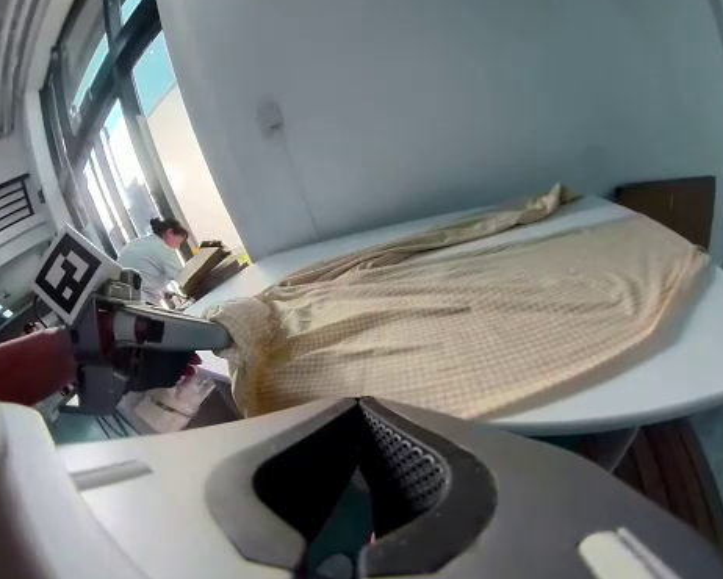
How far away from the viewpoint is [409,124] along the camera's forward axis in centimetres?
61.8

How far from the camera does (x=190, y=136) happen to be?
115.3 centimetres

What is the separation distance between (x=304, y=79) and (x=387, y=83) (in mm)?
283

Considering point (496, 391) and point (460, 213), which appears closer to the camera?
point (496, 391)

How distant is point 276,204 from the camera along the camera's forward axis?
88.5 cm

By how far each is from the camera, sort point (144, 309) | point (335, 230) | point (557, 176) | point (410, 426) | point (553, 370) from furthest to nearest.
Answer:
point (335, 230), point (557, 176), point (144, 309), point (553, 370), point (410, 426)

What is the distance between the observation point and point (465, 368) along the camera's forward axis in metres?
0.177

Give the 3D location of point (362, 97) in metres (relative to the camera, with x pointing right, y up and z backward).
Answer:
(0.002, 0.593, -0.610)

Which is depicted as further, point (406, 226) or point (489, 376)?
point (406, 226)

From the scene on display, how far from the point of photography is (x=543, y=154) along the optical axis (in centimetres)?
54.8

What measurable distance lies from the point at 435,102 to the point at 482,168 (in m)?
0.241

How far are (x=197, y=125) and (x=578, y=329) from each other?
1303 millimetres

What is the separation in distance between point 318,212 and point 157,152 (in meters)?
1.574

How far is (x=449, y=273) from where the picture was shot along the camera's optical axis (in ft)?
1.053

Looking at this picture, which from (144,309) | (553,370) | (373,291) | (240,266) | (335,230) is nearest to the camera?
(553,370)

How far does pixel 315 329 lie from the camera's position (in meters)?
0.288

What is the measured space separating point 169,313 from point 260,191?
840 mm

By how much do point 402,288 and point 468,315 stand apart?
0.360 ft

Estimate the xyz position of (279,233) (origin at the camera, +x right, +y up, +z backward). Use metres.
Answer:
(-0.346, 0.234, -0.951)

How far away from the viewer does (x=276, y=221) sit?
3.036 ft

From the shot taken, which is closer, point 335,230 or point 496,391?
point 496,391

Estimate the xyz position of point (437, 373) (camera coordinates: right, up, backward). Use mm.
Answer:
(62, -69, -184)

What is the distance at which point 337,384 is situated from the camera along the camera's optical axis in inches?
8.41
